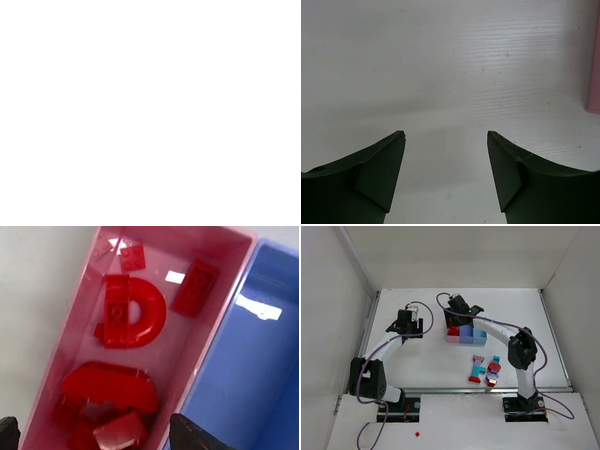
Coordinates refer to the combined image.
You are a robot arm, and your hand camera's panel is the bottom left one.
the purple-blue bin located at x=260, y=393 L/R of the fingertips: Right
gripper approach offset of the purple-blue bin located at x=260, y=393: 6.3 centimeters
